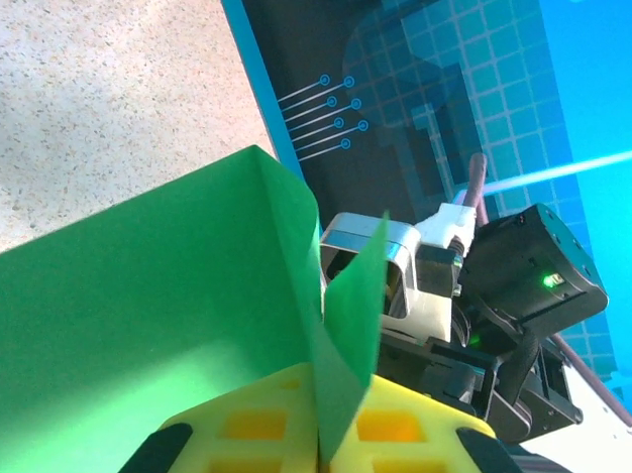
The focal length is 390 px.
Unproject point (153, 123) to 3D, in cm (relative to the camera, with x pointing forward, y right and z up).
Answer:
(44.0, -18.2, 12.7)

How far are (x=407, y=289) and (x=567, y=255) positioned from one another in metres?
0.105

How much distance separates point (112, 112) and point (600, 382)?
19.44 inches

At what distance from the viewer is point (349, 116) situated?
665 millimetres

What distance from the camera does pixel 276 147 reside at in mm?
670

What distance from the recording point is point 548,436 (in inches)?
10.68

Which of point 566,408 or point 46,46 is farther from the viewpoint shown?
point 46,46

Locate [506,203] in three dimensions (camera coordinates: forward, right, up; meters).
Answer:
(0.597, 0.291, 0.051)

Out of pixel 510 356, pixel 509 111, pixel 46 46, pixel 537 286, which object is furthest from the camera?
pixel 509 111

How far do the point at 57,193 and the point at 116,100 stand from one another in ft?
0.414

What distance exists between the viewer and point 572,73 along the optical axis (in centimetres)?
50.7

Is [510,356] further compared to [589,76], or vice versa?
[589,76]

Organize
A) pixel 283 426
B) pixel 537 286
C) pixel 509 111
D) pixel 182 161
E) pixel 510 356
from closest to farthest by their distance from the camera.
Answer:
pixel 283 426 → pixel 537 286 → pixel 510 356 → pixel 182 161 → pixel 509 111

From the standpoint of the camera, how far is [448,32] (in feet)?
1.853

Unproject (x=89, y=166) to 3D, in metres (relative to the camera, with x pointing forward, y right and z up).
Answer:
(0.363, -0.210, 0.065)

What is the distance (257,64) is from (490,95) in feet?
1.262

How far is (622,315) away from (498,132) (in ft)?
1.035

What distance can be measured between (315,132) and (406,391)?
0.663m

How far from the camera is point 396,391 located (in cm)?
7.3

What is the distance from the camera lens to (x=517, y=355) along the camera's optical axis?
0.240 metres

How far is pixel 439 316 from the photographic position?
187 millimetres

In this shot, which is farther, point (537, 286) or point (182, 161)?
point (182, 161)

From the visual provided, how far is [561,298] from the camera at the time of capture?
0.717 feet
